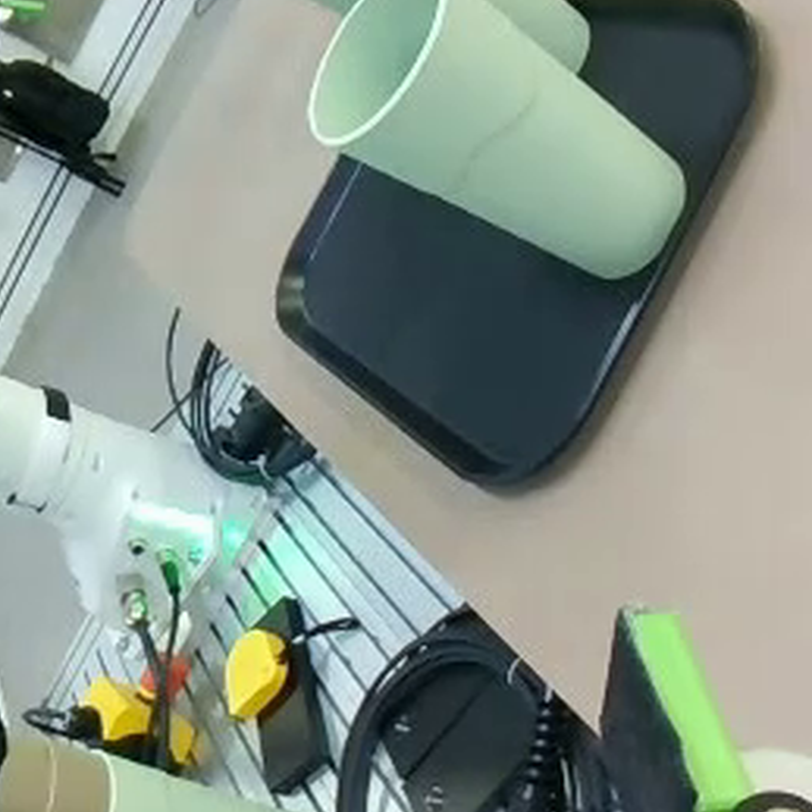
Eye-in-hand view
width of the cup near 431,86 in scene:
7 cm
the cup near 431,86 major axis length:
17 cm
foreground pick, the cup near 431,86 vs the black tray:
the cup
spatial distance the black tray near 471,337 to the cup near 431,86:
21 cm
